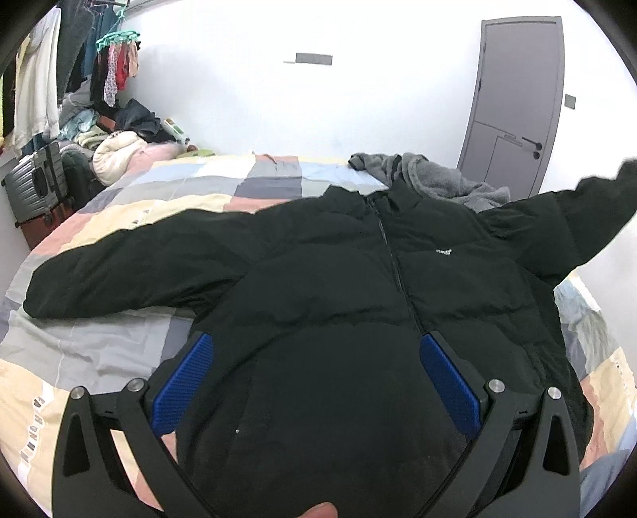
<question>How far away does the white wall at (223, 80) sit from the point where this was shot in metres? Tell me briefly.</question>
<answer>About 1.296 meters.</answer>
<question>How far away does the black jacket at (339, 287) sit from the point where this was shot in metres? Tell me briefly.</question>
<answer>About 0.314 meters.</answer>
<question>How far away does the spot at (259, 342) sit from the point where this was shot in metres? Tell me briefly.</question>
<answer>About 0.241 meters.</answer>
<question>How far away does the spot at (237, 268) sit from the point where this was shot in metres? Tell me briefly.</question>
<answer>About 0.322 meters.</answer>
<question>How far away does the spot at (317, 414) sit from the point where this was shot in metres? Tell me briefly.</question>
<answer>About 0.170 meters.</answer>
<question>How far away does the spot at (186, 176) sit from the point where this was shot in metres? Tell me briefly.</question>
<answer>About 0.680 meters.</answer>
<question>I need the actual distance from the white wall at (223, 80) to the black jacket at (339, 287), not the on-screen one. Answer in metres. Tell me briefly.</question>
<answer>Around 1.786 meters.</answer>
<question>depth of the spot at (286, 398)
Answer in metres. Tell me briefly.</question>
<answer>0.188 meters or so.</answer>
